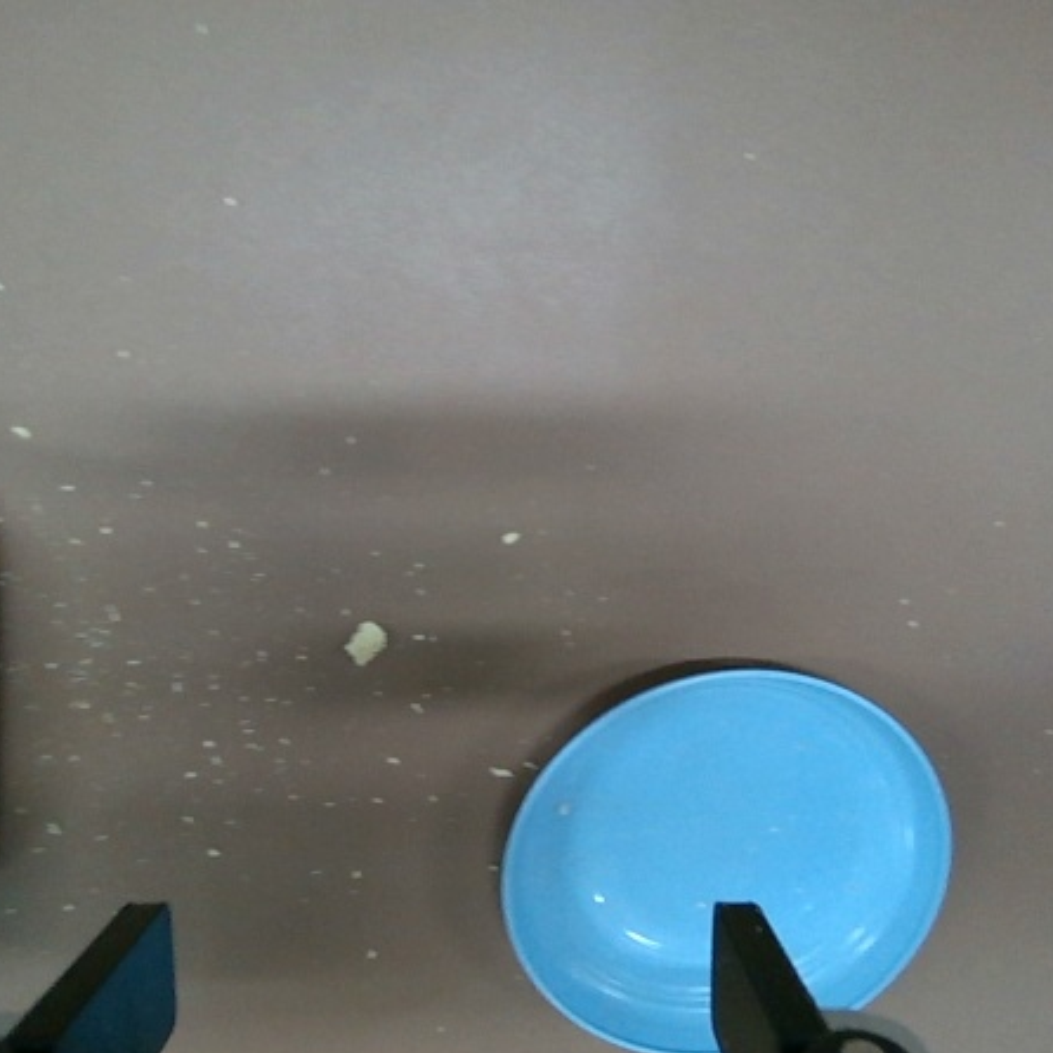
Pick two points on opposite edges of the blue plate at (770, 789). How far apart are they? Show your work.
Real span ≈ 19.7 cm
Edges: (511, 932), (937, 785)
Span in the image = sqrt((937 - 511)^2 + (932 - 785)^2) = 451 px
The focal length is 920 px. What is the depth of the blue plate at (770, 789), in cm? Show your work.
Depth = focal length * real span / span in the image = 920 * 19.7 / 451 = 40.2 cm
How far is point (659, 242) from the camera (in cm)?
34.7
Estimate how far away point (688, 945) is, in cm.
43.1
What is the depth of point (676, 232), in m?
0.346
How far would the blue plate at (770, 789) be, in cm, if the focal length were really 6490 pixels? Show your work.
Depth = focal length * real span / span in the image = 6490 * 19.7 / 451 = 283.5 cm
